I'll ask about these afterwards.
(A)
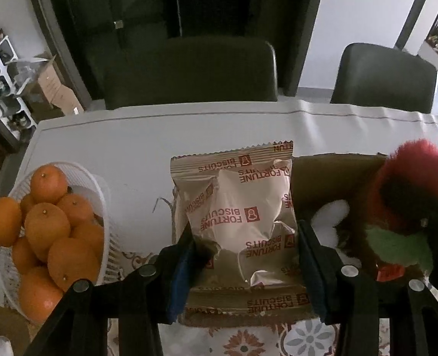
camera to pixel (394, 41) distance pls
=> I'd estimate 97.5 cm.
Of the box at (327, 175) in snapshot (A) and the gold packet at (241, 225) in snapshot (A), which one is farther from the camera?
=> My answer is the box.
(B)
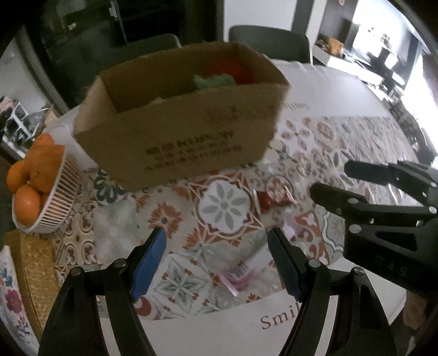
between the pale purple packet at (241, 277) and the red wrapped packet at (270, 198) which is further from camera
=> That's the red wrapped packet.
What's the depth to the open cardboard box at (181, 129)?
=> Roughly 15.9 cm.
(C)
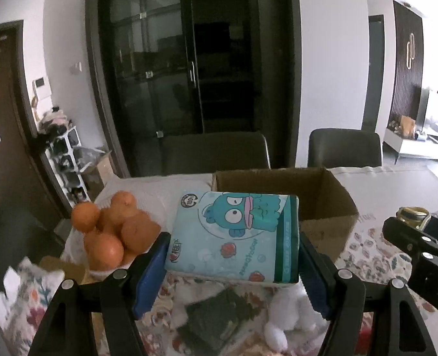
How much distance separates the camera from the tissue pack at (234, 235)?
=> 9.8 cm, roughly.
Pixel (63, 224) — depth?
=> That's 153.2 cm.
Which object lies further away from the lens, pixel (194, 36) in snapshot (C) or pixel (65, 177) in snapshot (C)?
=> Pixel (65, 177) in snapshot (C) is further away.
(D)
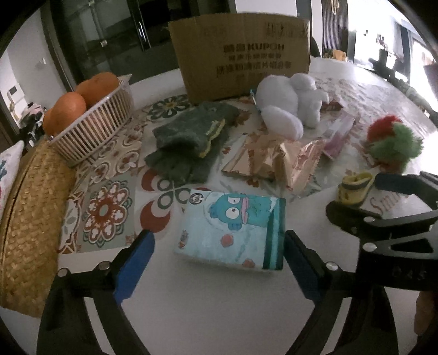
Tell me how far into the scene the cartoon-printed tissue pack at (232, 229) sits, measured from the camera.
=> 10.4 cm from the camera.
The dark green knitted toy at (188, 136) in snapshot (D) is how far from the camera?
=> Depth: 15.4 cm.
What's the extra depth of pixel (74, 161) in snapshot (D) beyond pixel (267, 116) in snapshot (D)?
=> Pixel (74, 161) in snapshot (D) is 5.5 cm farther back.
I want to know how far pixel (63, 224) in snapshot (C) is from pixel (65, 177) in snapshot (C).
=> Around 50.4 cm, point to point.
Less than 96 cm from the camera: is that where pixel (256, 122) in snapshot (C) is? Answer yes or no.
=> no
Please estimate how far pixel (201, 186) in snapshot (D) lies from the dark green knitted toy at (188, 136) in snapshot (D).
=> They're about 4.9 cm apart.
